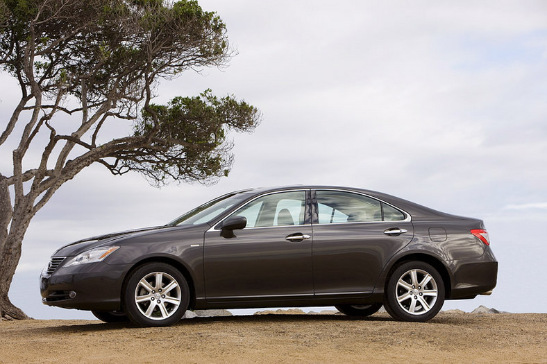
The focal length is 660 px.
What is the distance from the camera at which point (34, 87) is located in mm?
16969

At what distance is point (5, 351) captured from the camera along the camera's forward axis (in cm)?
718

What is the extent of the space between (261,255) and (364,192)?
175 centimetres

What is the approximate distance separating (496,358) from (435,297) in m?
1.95

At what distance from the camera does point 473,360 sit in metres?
6.45

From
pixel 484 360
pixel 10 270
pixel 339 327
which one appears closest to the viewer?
pixel 484 360

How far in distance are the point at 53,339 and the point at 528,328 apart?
6278 mm

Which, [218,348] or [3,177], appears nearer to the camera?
[218,348]

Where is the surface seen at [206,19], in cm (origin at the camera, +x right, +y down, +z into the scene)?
(-191, -462, 1872)

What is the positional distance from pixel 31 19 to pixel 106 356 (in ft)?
44.1

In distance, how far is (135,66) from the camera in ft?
62.8

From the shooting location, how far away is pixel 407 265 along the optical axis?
8477mm

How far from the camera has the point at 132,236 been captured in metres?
7.89

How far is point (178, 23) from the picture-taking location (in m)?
18.5

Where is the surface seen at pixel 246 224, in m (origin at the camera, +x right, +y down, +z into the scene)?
(-0.33, 0.52, 8.02)

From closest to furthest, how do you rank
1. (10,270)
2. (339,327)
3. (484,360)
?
(484,360)
(339,327)
(10,270)

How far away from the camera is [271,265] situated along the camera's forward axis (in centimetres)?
805

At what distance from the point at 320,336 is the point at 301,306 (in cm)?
106

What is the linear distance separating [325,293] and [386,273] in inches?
33.6

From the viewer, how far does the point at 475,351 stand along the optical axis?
22.7ft

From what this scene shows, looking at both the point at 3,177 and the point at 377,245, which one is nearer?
the point at 377,245

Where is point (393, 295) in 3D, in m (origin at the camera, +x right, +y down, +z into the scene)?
(1.53, 1.45, 8.42)
